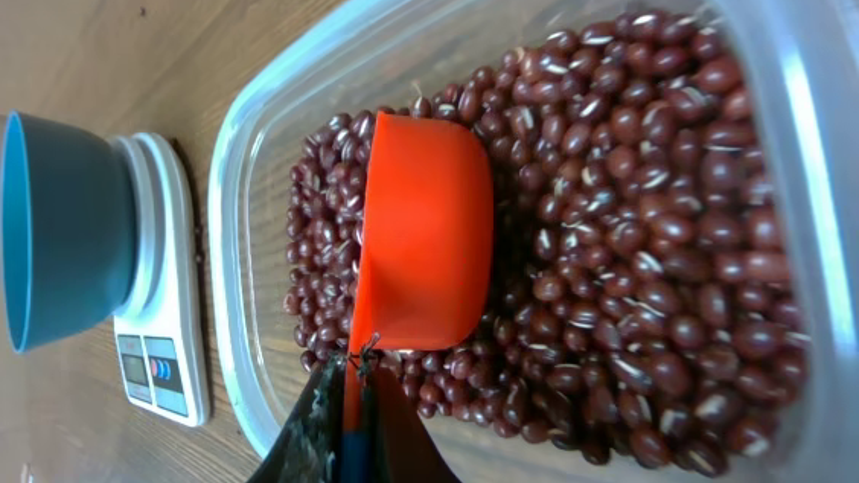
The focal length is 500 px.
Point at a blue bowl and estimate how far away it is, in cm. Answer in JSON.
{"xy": [64, 182], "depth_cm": 29.9}
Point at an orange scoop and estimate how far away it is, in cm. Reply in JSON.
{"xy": [427, 249], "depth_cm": 10.7}
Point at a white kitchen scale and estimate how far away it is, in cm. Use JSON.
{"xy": [156, 317], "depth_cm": 35.8}
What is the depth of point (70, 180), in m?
0.303
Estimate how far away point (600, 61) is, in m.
0.103
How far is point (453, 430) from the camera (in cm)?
18.3
